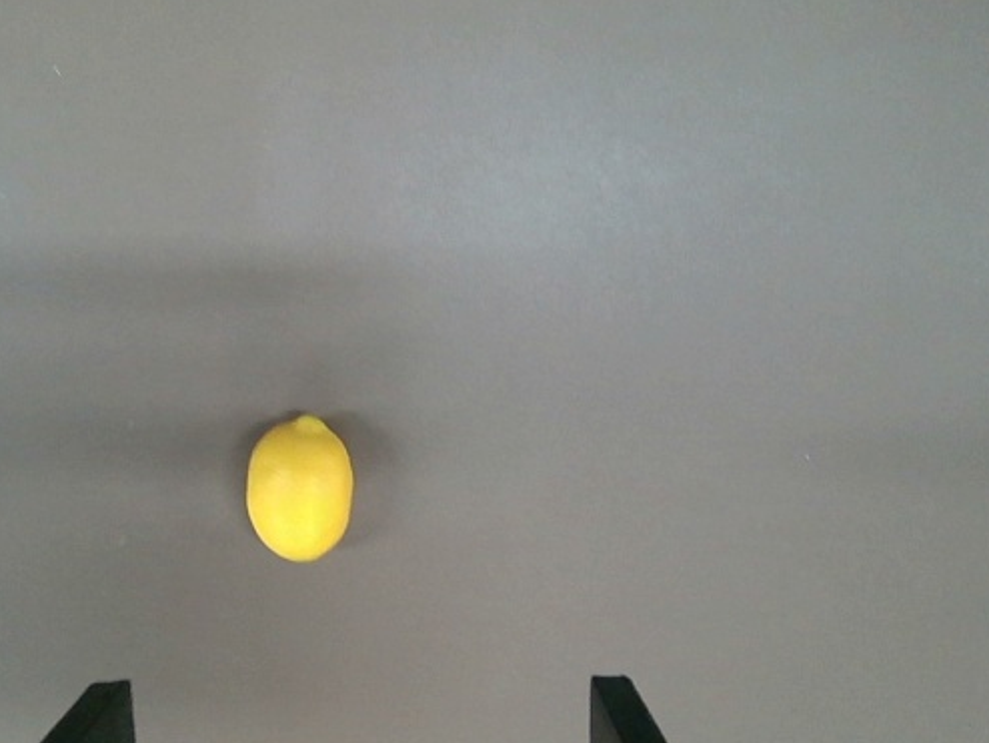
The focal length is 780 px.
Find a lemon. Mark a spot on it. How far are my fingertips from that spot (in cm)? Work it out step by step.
Where the fingertips would meet: pixel (362, 691), depth ≈ 16.4 cm
Lemon: pixel (299, 491), depth ≈ 45.9 cm
Ahead = object depth - fingertip depth = 45.9 - 16.4 = 29.5 cm
Right of the fingertips ≈ -5.7 cm
Down from the fingertips ≈ -1.1 cm
Distance = √(ahead² + right² + down²) = √(29.5² + (-5.7)² + (-1.1)²) = 30.1 cm
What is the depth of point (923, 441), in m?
0.520
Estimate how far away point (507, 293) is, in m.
0.492
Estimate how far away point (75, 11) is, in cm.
44.8
